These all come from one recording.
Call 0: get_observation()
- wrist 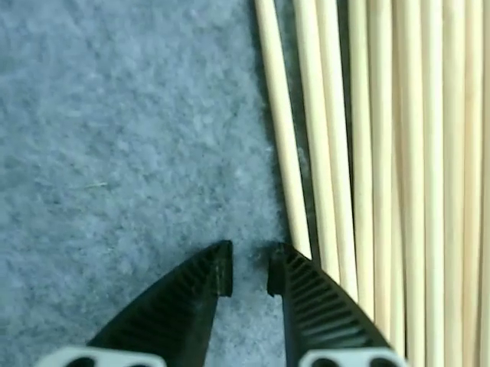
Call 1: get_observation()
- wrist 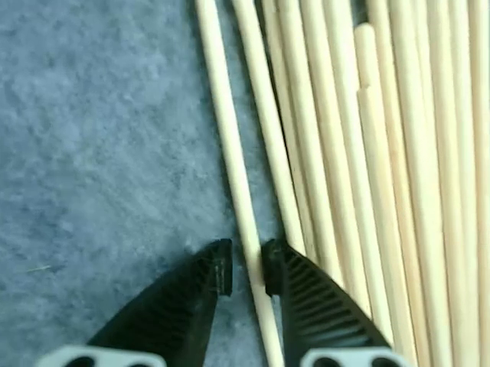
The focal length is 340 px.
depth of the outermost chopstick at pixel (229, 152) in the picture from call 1 about 11 cm
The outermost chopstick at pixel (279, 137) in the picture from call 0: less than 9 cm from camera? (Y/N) N
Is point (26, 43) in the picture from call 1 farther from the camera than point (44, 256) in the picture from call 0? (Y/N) N
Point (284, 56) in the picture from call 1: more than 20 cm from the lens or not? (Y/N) N
